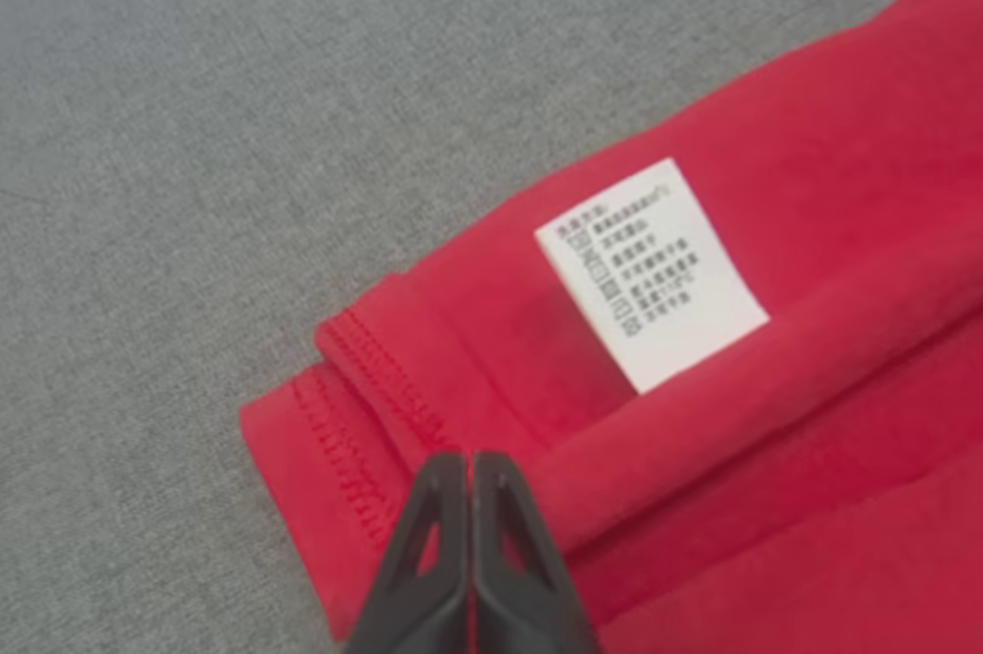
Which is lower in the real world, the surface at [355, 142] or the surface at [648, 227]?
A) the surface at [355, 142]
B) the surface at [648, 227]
A)
